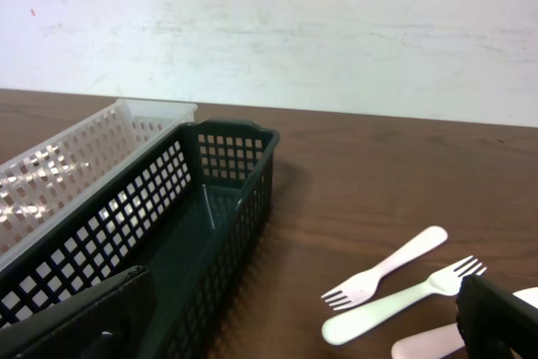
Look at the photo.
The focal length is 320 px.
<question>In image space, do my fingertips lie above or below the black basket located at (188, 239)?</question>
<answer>below</answer>
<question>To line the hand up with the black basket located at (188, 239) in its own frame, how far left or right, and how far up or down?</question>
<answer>12.2 cm left and 12.9 cm down</answer>
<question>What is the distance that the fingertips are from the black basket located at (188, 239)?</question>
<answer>27.4 cm</answer>
